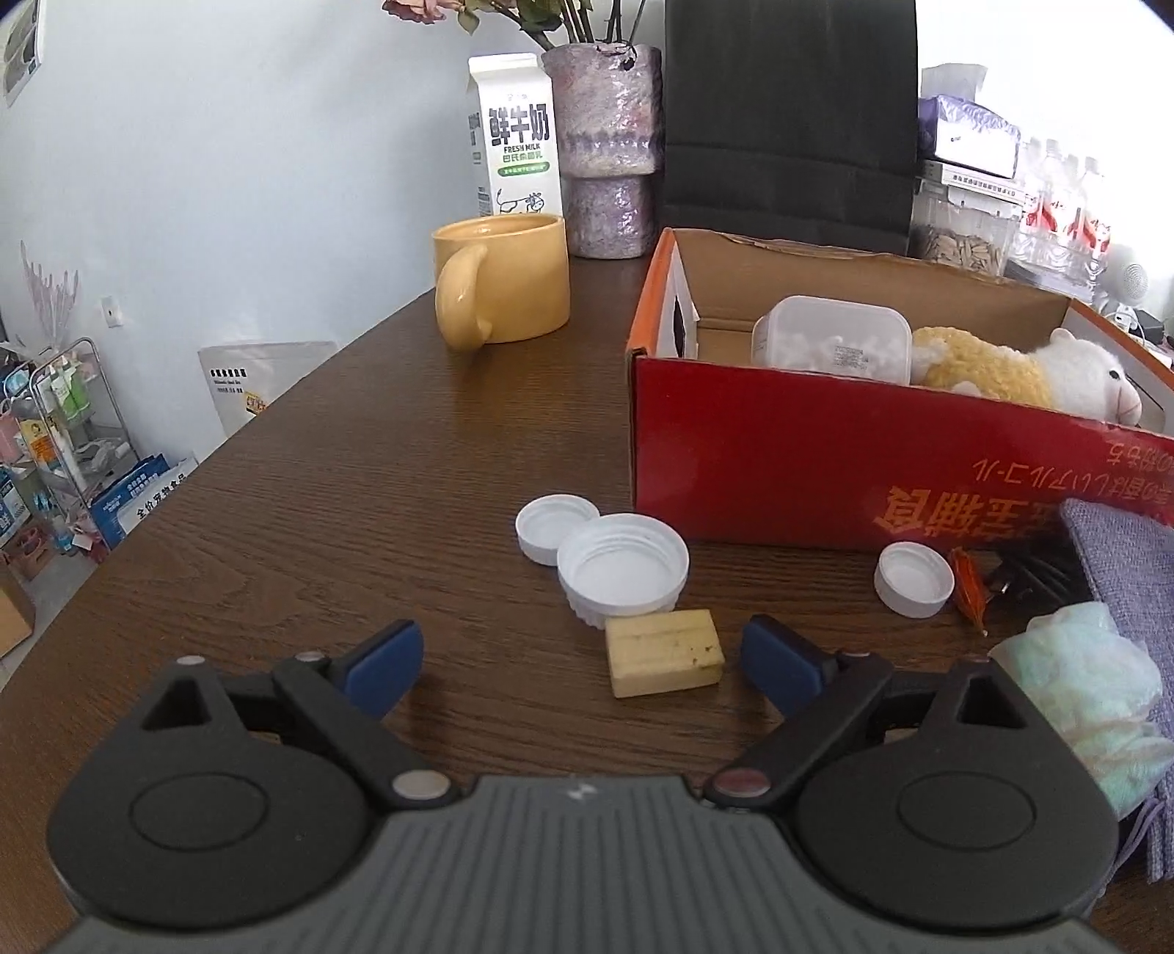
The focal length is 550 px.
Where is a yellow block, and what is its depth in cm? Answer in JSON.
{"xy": [662, 650], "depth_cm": 14.4}
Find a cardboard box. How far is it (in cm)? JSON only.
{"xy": [739, 452], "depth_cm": 16.4}
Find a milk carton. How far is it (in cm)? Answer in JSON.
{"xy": [511, 104], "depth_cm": 41.5}
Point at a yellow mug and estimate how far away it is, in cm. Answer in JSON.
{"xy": [503, 273], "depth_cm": 32.7}
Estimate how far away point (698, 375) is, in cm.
15.1
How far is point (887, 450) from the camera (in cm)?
15.2
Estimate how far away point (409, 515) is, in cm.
21.7
